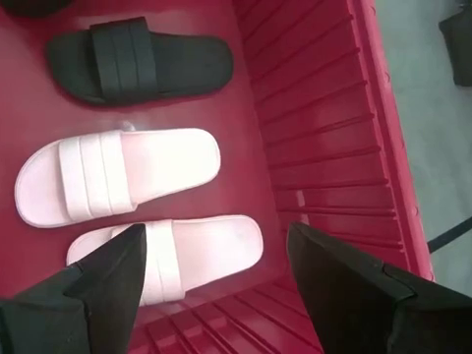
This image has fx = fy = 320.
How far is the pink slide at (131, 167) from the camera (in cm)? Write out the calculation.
Real size ≈ 25.2 cm
Opposite edges: (14, 192), (218, 149)
Apparent size = √((218 − 14)² + (192 − 149)²) = 208 px
Distance from the camera = focal length × real size ÷ apparent size = 320 × 25.2 ÷ 208 = 38.8 cm
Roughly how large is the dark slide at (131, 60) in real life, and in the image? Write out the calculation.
Real size ≈ 23.9 cm
Opposite edges: (52, 72), (228, 47)
Apparent size = √((228 − 52)² + (72 − 47)²) = 178 px
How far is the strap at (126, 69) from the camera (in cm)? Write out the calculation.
Real size ≈ 9.8 cm
Opposite edges: (118, 22), (132, 102)
Apparent size = √((132 − 118)² + (102 − 22)²) = 81 px
Distance from the camera = focal length × real size ÷ apparent size = 320 × 9.8 ÷ 81 = 38.7 cm
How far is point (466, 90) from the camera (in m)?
2.032
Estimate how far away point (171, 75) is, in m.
0.422
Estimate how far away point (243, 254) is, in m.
0.430
